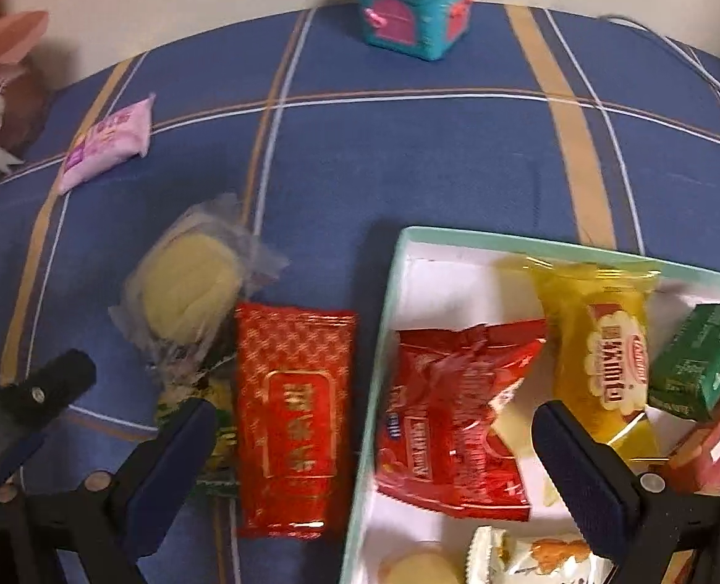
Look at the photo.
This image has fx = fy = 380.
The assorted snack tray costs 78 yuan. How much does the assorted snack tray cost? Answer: The assorted snack tray costs 78 yuan.
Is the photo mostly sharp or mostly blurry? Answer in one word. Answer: Sharp
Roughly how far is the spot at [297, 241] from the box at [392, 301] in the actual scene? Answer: 7.6 cm
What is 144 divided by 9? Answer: 144 divided by 9 is 16.
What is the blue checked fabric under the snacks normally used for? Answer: Covering a surface
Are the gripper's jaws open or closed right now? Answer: They are open
